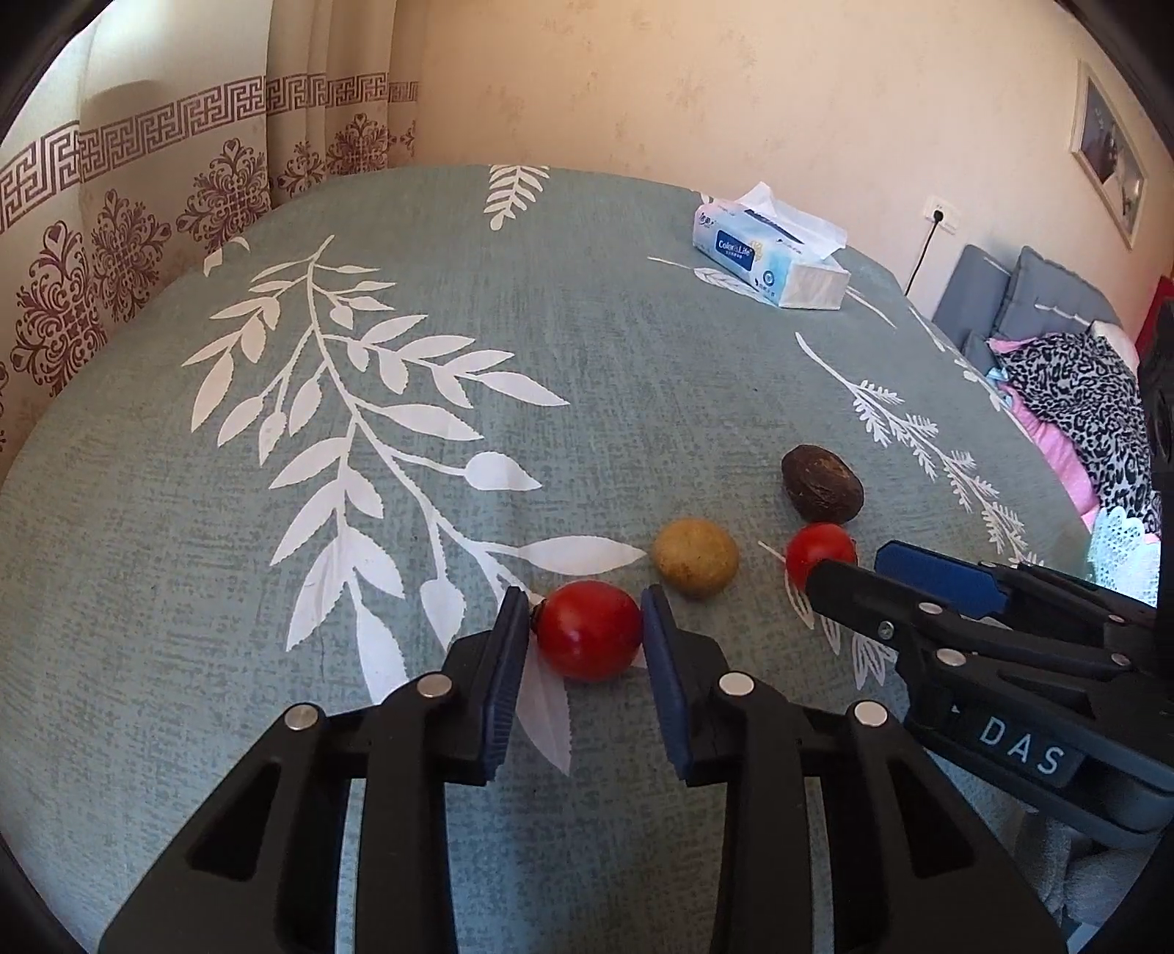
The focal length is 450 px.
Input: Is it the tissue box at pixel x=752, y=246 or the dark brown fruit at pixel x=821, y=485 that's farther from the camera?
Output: tissue box
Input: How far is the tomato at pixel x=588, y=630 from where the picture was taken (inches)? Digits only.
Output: 4.3
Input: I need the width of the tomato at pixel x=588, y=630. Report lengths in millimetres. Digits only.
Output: 28
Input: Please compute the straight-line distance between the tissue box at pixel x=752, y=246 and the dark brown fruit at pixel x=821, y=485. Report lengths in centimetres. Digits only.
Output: 24.8
